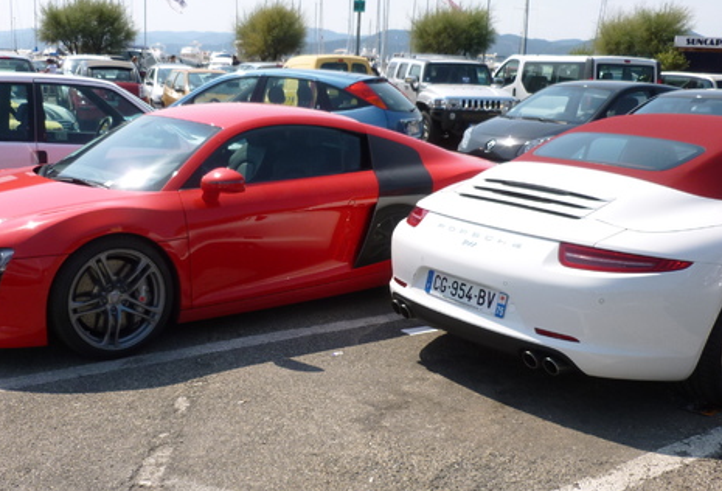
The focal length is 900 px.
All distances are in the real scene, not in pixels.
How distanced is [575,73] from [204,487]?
51.5 ft

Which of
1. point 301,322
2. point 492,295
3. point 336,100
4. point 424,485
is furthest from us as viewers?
point 336,100

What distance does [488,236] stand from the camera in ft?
14.5

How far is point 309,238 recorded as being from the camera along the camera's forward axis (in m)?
5.52

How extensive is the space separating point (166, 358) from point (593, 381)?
7.48ft

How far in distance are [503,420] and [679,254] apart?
3.56 ft

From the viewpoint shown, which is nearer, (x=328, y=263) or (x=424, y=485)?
(x=424, y=485)

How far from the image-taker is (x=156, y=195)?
5001 millimetres

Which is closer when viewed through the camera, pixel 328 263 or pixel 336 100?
pixel 328 263

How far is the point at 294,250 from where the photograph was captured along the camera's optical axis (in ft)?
17.9

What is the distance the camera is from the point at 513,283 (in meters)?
4.15

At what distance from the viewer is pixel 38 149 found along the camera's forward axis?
23.4 feet

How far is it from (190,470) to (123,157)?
251cm

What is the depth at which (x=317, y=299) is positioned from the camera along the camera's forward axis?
236 inches

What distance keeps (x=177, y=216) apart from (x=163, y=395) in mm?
1066

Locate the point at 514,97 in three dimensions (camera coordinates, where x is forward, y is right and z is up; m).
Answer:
(18.36, 3.10, 3.00)

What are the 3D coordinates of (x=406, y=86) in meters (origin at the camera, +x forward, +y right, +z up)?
(19.09, 0.95, 3.36)

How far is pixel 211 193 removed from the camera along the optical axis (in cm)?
507

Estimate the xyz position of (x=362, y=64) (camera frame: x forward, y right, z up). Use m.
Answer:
(19.11, 0.03, 3.83)

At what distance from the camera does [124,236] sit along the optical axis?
4.76m

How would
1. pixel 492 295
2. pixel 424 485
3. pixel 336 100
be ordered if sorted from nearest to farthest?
pixel 424 485 → pixel 492 295 → pixel 336 100

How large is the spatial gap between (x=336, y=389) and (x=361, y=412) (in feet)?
1.00
